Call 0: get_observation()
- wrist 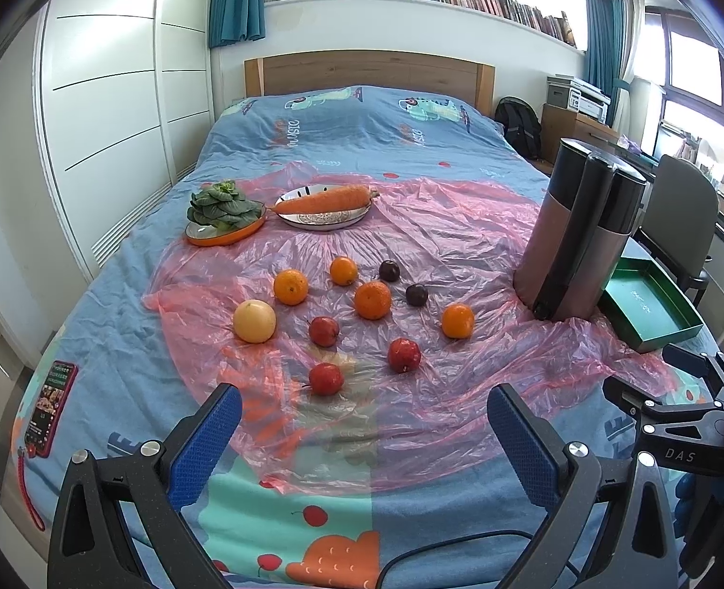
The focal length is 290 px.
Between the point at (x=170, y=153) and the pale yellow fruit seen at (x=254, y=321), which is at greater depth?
the point at (x=170, y=153)
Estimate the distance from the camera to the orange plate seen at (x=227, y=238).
465 millimeters
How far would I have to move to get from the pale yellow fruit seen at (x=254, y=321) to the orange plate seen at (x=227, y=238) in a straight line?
234 millimeters
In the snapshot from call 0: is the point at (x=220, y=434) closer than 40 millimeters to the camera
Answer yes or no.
no
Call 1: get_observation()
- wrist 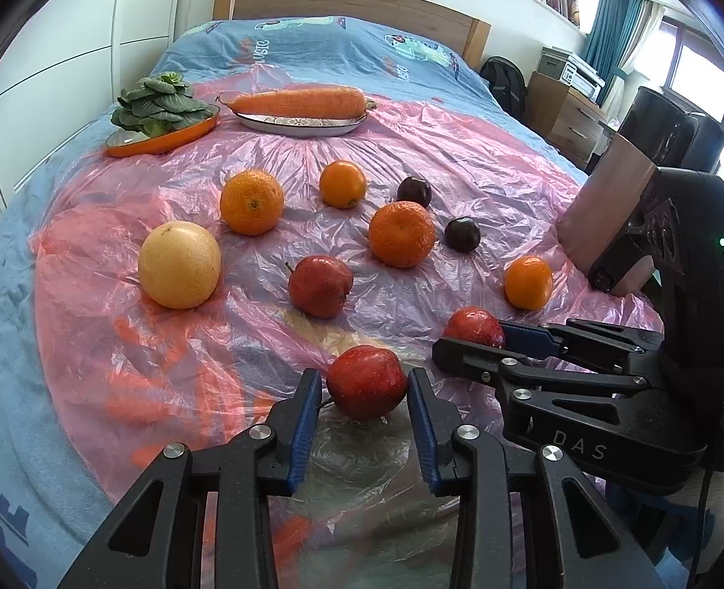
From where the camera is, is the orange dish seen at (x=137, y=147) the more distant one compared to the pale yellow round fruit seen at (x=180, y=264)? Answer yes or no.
yes
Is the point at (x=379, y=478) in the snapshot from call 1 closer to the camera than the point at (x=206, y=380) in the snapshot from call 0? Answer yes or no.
yes
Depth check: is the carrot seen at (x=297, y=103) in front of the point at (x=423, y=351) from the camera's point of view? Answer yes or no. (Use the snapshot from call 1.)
no
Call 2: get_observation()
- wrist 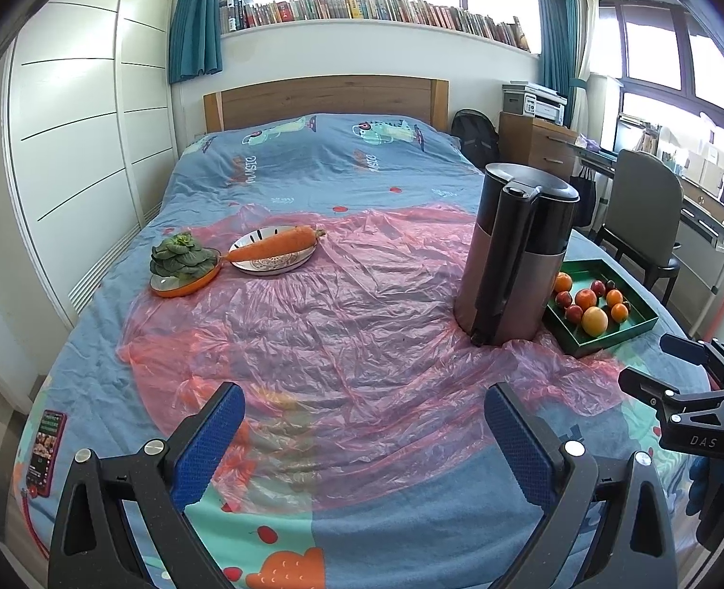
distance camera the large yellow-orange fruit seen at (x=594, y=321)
366 millimeters
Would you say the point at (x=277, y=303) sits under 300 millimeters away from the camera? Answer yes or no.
no
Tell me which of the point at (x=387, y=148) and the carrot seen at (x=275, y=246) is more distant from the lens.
the point at (x=387, y=148)
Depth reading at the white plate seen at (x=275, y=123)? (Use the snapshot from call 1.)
283 millimeters
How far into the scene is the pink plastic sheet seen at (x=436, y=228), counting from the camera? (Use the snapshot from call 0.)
483 millimeters
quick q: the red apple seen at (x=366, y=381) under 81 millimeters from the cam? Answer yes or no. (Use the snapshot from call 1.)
no
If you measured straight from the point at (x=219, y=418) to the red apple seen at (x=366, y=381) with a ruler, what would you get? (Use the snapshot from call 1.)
64 millimeters
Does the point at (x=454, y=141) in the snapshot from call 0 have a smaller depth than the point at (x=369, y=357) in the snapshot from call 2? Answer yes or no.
no
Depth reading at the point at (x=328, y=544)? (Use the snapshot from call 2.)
188 millimeters
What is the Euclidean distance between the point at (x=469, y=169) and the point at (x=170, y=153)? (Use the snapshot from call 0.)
1319 millimeters
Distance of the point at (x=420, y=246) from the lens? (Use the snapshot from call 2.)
565 millimeters
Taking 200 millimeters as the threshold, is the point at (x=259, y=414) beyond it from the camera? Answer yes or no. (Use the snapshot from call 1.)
no
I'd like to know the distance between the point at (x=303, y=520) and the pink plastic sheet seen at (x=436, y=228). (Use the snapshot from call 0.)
457 millimeters
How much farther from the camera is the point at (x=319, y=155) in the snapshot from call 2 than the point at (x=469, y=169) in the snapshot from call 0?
278 millimeters
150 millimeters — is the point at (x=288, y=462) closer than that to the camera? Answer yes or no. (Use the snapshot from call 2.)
no
